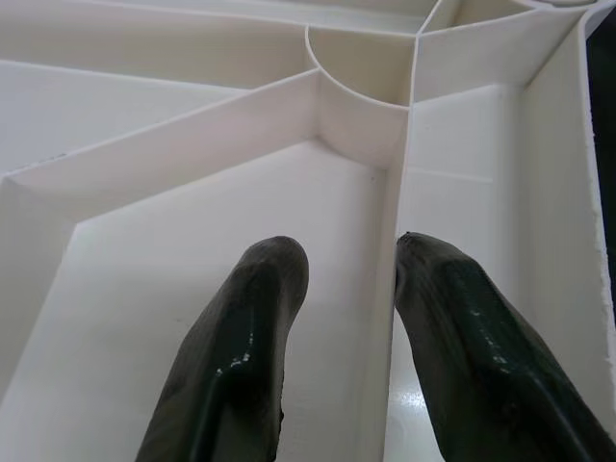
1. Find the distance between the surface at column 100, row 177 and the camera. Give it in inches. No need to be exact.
Close to 5 in.
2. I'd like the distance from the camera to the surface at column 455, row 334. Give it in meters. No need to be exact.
About 0.06 m from the camera.
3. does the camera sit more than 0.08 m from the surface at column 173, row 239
Yes
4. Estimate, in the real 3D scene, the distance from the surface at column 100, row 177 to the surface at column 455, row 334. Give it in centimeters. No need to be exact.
Approximately 13 cm.
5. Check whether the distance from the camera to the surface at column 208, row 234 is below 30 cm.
Yes
